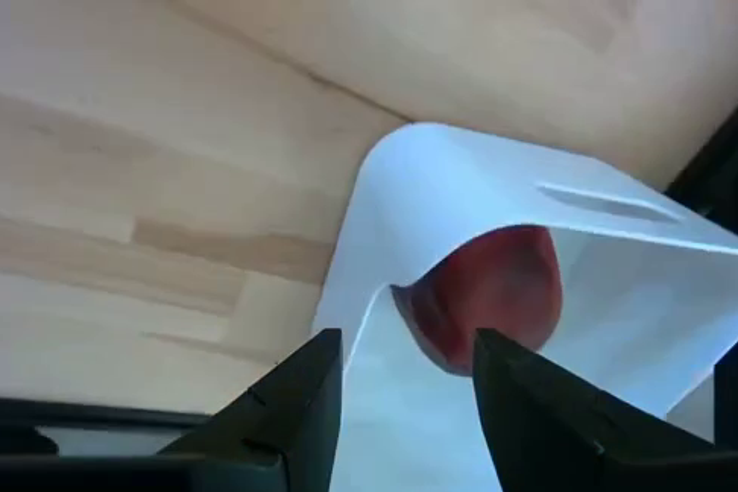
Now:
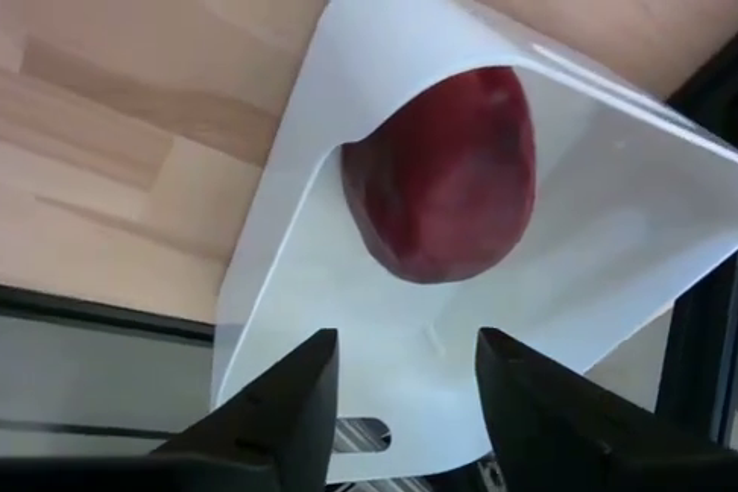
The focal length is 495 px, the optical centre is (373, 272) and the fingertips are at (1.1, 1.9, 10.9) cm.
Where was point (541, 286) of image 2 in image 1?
[583, 364]
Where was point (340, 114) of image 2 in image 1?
[386, 260]
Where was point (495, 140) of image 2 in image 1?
[518, 257]
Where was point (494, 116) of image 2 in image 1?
[516, 243]
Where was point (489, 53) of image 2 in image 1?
[505, 213]
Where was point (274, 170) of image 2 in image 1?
[332, 289]
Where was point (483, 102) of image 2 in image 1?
[506, 238]
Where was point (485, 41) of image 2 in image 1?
[500, 202]
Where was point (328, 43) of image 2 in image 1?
[369, 197]
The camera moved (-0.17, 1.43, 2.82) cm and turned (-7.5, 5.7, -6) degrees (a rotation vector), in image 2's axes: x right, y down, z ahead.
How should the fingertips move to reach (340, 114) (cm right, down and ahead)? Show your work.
Match in image 1: (386, 260)
Lens distortion: small
With the camera's turn undone = (386, 260) rotated by (7.5, -5.7, 6) degrees = (341, 193)
Shift in y = 193 − 114 = 79 px
Pixels from centre = 193 − 272 = -79 px
Depth = (focal length × move down − pixels from centre × move ahead) / shift = (495 × 1.43 − (-79) × 2.82) / 79 = (707.85 − (-222.78)) / 79 = 930.63 / 79 = 11.8 cm
Right of the camera = (x − centre x) × depth / focal length = (340 − 373) × 11.8 / 495 = -0.8 cm
Down from the camera = (y − centre y) × depth / focal length = (114 − 272) × 11.8 / 495 = -3.8 cm
Offset = (right, down, depth) − fingertips = (-0.8, -3.8, 11.8) − (1.1, 1.9, 10.9) = (-1.9, -5.7, 0.9) cm
Between the fingers? no
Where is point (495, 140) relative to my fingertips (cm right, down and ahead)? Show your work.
Match in image 1: (518, 257)
Lens distortion: small
With the camera's turn undone = (518, 257) rotated by (7.5, -5.7, 6) degrees = (471, 205)
Shift in y = 205 − 140 = 65 px
Pixels from centre = 205 − 272 = -67 px
Depth = (focal length × move down − pixels from centre × move ahead) / shift = (495 × 1.43 − (-67) × 2.82) / 65 = (707.85 − (-188.94)) / 65 = 896.79 / 65 = 13.8 cm
Right of the camera = (x − centre x) × depth / focal length = (495 − 373) × 13.8 / 495 = 3.4 cm
Down from the camera = (y − centre y) × depth / focal length = (140 − 272) × 13.8 / 495 = -3.7 cm
Offset = (right, down, depth) − fingertips = (3.4, -3.7, 13.8) − (1.1, 1.9, 10.9) = (2.3, -5.6, 2.9) cm
Between the fingers? no
